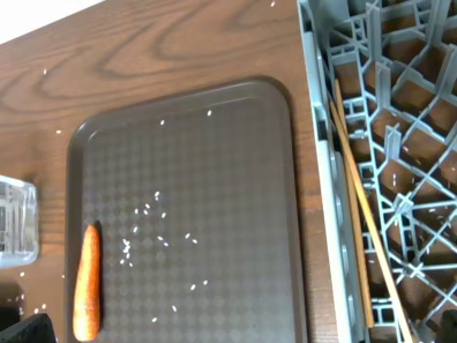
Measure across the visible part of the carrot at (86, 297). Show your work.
True span ≈ 13.2 cm
Endpoints: (86, 230), (86, 341)
Span in the image = 341 − 230 = 111 px
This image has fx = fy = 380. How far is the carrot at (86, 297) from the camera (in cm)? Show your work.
Depth = focal length × true span ÷ span in the image = 380 × 13.2 ÷ 111 = 45.2 cm
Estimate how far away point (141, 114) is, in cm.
47.5
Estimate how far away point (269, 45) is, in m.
0.43
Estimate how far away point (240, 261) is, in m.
0.41
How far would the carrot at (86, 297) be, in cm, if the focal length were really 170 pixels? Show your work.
Depth = focal length × true span ÷ span in the image = 170 × 13.2 ÷ 111 = 20.2 cm
